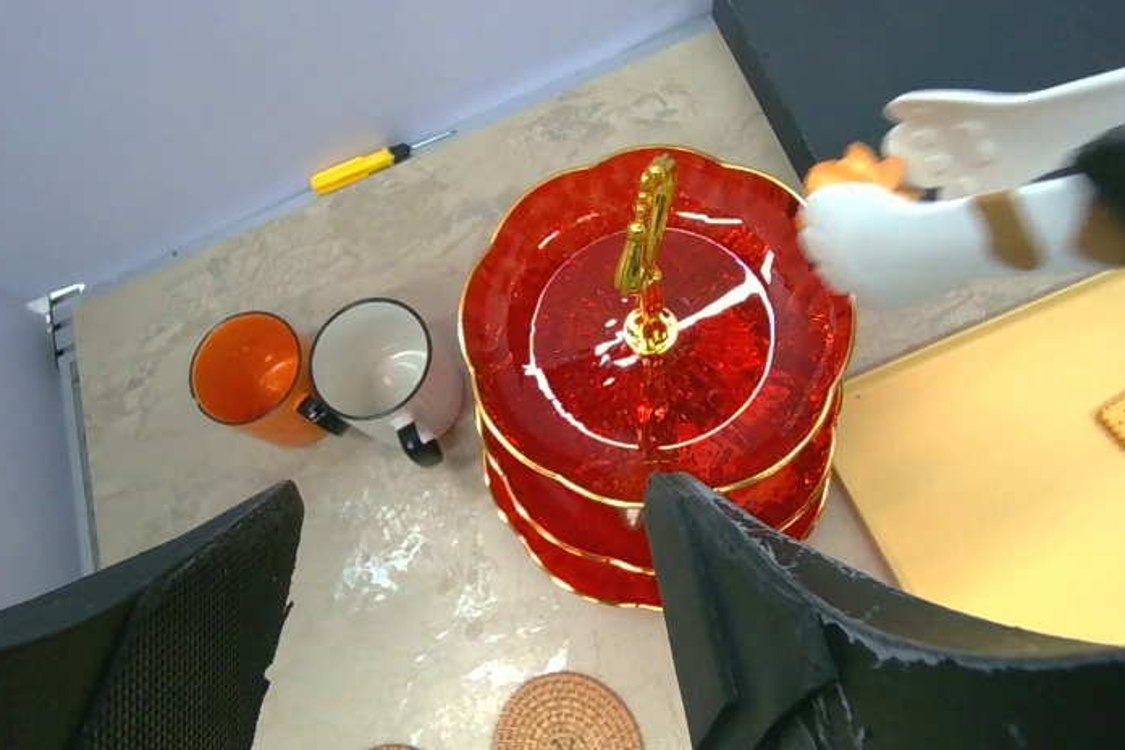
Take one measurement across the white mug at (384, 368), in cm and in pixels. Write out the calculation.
True size ≈ 11.4 cm
Edges: (320, 330), (458, 412)
Size in the image = √((458 - 320)² + (412 - 330)²) = 161 px
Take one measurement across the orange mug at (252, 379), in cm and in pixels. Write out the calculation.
True size ≈ 10.5 cm
Edges: (222, 320), (287, 445)
Size in the image = √((287 - 222)² + (445 - 320)²) = 141 px
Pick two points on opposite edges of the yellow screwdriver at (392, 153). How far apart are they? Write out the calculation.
True size ≈ 13.2 cm
Edges: (312, 188), (441, 132)
Size in the image = √((441 - 312)² + (188 - 132)²) = 141 px
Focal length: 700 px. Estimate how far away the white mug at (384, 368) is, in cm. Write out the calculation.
Depth = focal length × true size / size in the image = 700 × 11.4 / 161 = 49.6 cm
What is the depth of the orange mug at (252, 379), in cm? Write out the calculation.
Depth = focal length × true size / size in the image = 700 × 10.5 / 141 = 52.1 cm
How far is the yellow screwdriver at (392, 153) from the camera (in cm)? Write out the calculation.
Depth = focal length × true size / size in the image = 700 × 13.2 / 141 = 65.5 cm
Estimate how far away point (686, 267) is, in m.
0.301
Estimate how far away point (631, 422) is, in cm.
28.0
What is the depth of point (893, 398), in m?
0.489
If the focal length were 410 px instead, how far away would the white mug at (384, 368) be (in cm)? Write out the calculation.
Depth = focal length × true size / size in the image = 410 × 11.4 / 161 = 29.0 cm
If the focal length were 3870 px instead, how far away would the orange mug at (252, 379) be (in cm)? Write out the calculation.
Depth = focal length × true size / size in the image = 3870 × 10.5 / 141 = 288.2 cm
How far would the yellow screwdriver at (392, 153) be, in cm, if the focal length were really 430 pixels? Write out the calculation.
Depth = focal length × true size / size in the image = 430 × 13.2 / 141 = 40.3 cm
